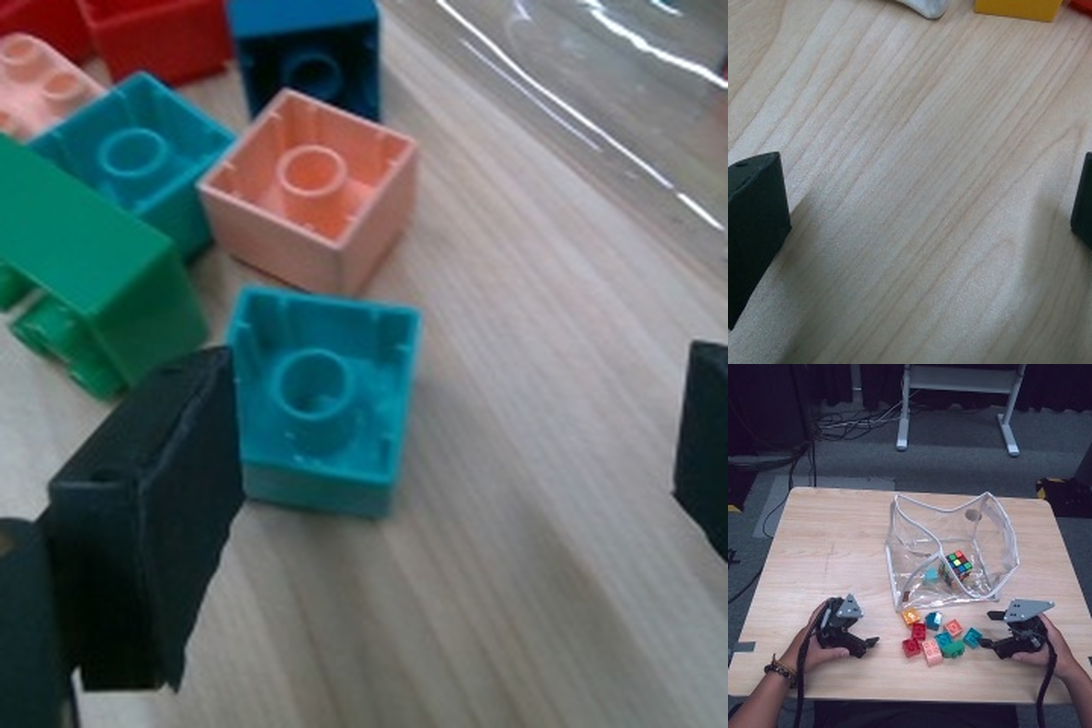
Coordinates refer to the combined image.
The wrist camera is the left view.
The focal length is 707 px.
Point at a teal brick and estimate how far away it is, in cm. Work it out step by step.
Location: (322, 392)
Opposite edges: (300, 506), (329, 297)
Size in pixels = √((329 − 300)² + (506 − 297)²) = 211 px
Actual size ≈ 3.6 cm
Distance from the camera = focal length × actual size / size in pixels = 707 × 3.6 / 211 = 12.1 cm
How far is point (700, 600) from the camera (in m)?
0.121
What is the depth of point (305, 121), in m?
0.148
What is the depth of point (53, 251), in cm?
11.7
